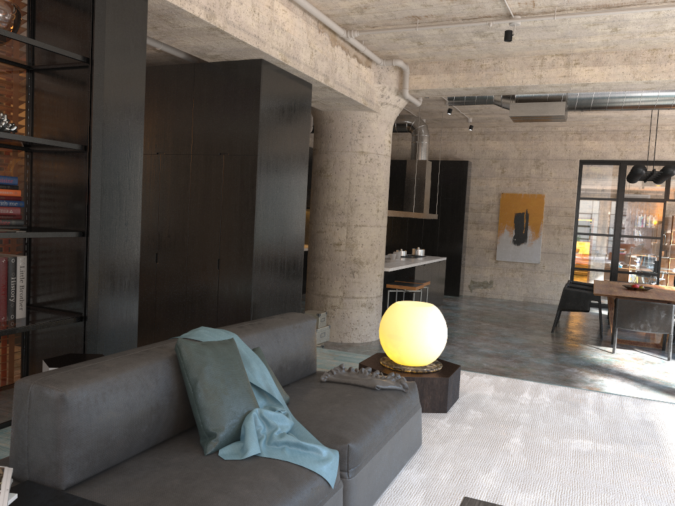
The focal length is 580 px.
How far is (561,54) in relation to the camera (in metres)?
6.71

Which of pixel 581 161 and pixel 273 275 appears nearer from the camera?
pixel 273 275

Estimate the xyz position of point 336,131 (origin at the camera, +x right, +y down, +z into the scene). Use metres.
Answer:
(-0.01, -1.58, 7.59)

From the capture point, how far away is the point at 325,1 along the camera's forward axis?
5.46 metres

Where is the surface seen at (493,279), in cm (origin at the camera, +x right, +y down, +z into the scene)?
(350, 58, 1311)

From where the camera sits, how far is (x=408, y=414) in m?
2.91

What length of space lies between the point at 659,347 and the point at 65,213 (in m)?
8.11

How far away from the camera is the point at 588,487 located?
109 inches

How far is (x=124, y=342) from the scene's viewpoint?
3.82 metres

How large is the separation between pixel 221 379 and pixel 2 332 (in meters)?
1.62

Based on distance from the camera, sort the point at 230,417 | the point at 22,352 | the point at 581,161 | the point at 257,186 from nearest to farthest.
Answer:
the point at 230,417 → the point at 22,352 → the point at 257,186 → the point at 581,161

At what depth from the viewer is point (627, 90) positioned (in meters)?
6.88

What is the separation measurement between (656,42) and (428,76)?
2.52 meters

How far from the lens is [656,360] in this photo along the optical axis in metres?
7.64

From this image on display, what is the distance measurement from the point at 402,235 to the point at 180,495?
1201 centimetres

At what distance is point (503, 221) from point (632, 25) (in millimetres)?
7484

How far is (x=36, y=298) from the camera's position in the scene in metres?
3.80

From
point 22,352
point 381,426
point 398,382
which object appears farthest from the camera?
point 22,352

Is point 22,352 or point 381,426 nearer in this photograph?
point 381,426

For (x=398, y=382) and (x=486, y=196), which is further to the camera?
(x=486, y=196)

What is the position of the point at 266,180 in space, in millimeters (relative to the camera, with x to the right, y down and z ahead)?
(-652, -664, 5381)

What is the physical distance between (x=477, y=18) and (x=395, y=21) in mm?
803

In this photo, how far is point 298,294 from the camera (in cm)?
615
